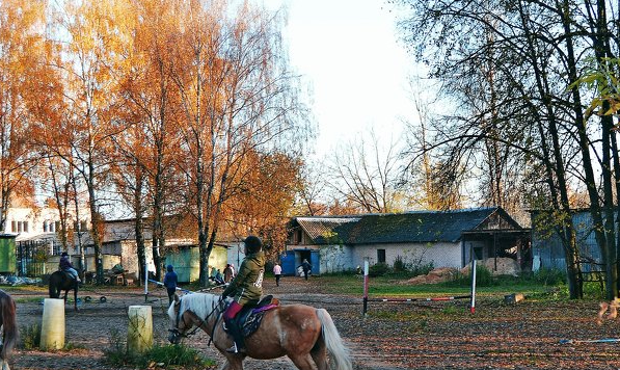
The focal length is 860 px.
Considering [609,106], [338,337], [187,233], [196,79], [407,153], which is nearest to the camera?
[609,106]

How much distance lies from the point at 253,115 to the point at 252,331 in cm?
2698

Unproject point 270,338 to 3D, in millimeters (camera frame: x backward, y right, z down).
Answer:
(-10741, -481, 1891)

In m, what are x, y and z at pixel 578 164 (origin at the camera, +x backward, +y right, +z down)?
(-26.23, 8.29, -0.62)

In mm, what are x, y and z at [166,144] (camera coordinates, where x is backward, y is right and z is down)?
(-38867, -6366, -1788)

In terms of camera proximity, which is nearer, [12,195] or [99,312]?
[99,312]

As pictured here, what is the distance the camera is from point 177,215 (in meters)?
40.4

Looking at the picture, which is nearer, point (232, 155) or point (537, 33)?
point (537, 33)

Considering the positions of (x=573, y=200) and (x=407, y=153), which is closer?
(x=407, y=153)

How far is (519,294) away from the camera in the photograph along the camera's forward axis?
29.6 meters

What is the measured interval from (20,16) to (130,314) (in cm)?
3109

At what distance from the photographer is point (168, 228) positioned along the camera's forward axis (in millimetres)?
42142

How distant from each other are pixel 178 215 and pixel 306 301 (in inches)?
414

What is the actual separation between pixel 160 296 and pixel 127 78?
9.80 meters

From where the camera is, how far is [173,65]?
3669 cm

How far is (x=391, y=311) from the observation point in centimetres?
2738

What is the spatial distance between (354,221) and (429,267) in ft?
37.7

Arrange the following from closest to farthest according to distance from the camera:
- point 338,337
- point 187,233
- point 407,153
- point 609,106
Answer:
point 609,106 < point 338,337 < point 407,153 < point 187,233

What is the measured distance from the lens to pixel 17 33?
42.3 meters

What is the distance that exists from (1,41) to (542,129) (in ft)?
93.2

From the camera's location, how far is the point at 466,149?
23352mm

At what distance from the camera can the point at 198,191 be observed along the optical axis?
37.3 m

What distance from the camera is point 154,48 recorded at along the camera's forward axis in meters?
37.5
